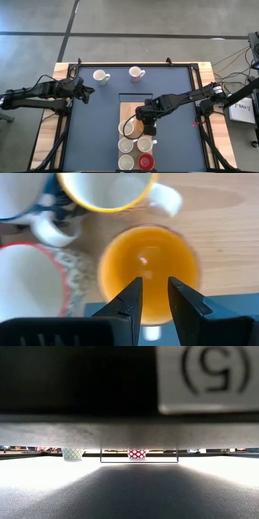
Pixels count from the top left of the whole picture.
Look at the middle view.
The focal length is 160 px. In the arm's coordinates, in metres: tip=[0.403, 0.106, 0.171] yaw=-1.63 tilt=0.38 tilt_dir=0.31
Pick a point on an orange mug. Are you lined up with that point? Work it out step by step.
Orange mug: at (149, 269)
Going straight down, the gripper lands at: (164, 271)
Error right in the picture ≈ -0.015 m
Error up in the picture ≈ 0.006 m
Picture right, in the arm's axes = (cos(yaw), sin(yaw)) = (cos(-1.63), sin(-1.63)) = (-0.059, -0.998)
Picture up, in the arm's axes = (-sin(yaw), cos(yaw)) = (0.998, -0.059)
Move = error right × picture right + error up × picture up = -0.015 × (-0.059, -0.998) + 0.006 × (0.998, -0.059) = (0.007, 0.015) m
New position = tip + move = (0.403, 0.106) + (0.007, 0.015) = (0.410, 0.121) m
Distance to move = √(0.007² + 0.015²) = 0.017 m
Lined up (within 0.02 m)? 0.017 < 0.02, so yes
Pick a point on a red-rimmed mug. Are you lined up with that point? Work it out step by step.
Red-rimmed mug: at (22, 281)
Going straight down, the gripper lands at: (164, 271)
Error right in the picture ≈ -0.135 m
Error up in the picture ≈ -0.003 m
Picture right, in the arm's axes = (cos(yaw), sin(yaw)) = (cos(-1.63), sin(-1.63)) = (-0.059, -0.998)
Picture up, in the arm's axes = (-sin(yaw), cos(yaw)) = (0.998, -0.059)
Move = error right × picture right + error up × picture up = -0.135 × (-0.059, -0.998) + (-0.003) × (0.998, -0.059) = (0.005, 0.135) m
New position = tip + move = (0.403, 0.106) + (0.005, 0.135) = (0.408, 0.241) m
Distance to move = √(0.005² + 0.135²) = 0.135 m
Lined up (within 0.02 m)? 0.135 ≥ 0.02, so no
